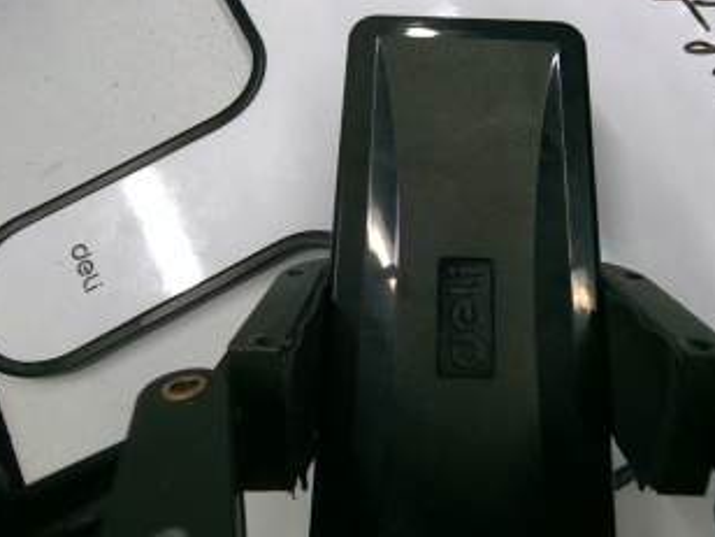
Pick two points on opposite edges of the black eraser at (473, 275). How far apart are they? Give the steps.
Physical span ≈ 4.0 cm
Opposite edges: (335, 275), (595, 275)
Span in pixels = 595 - 335 = 260 px
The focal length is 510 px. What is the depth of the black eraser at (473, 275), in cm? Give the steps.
Depth = focal length · physical span / span in pixels = 510 · 4.0 / 260 = 7.8 cm
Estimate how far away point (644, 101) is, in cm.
13.1
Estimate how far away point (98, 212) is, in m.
0.126
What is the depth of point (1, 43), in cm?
14.4
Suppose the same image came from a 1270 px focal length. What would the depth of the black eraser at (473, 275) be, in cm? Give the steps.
Depth = focal length · physical span / span in pixels = 1270 · 4.0 / 260 = 19.5 cm
